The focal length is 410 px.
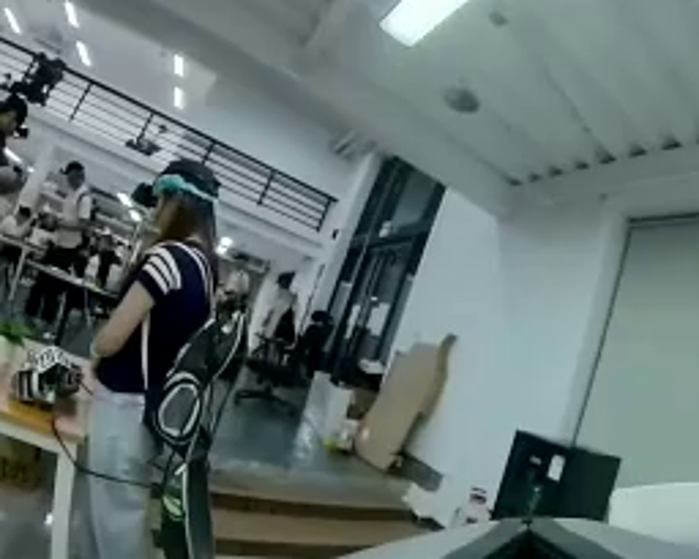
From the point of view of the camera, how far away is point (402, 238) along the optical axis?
5392mm

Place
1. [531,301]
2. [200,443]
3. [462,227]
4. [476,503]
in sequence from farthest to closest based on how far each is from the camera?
1. [462,227]
2. [531,301]
3. [476,503]
4. [200,443]

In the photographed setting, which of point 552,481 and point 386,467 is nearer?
point 552,481

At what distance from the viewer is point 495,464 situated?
2.43 m

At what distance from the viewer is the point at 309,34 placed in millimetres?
2586

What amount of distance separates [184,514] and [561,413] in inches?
78.55

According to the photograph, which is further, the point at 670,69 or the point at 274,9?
the point at 274,9

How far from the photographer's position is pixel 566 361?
224.3 centimetres

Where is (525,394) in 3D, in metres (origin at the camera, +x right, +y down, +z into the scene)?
(1.104, 0.754, 2.438)

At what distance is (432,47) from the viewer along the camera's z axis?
2224mm

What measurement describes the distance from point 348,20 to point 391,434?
116.35 inches

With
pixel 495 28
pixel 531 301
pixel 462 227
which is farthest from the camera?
pixel 462 227

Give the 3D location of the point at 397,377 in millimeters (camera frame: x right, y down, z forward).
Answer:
(402, 890, 3730)

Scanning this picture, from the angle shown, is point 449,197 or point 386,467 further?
point 449,197

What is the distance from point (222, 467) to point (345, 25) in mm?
2718

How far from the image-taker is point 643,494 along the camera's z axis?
13.1 cm

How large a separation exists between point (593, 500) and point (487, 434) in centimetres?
114.1

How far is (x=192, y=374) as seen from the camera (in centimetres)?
119.9

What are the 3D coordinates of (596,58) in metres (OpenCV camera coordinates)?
(1.120, -1.161, 1.687)

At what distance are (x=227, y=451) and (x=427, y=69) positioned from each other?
278.0 cm

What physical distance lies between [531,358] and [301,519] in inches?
69.96

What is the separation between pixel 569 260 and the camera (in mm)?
2530

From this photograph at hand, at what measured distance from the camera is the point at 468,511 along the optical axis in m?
1.96
